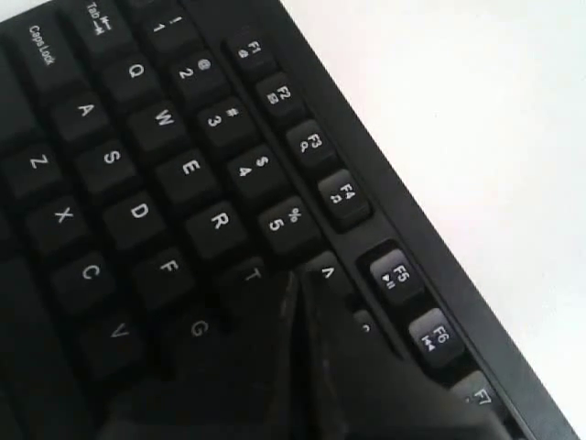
Relative to the camera, pixel (223,105) sits at a depth of fourteen centimetres.
Given pixel (518,279) and pixel (260,338), the farther one from the lens is pixel (518,279).
The camera sees pixel (445,313) at a depth of thirteen centimetres.
Pixel (211,85) lies at roughly fifteen centimetres from the camera.
The camera is separated from pixel (48,339) by twelve centimetres.
The distance between the lens and pixel (275,139) is fourteen centimetres.
A string stretched from pixel (518,279) to pixel (48,339) would measure fifteen centimetres.
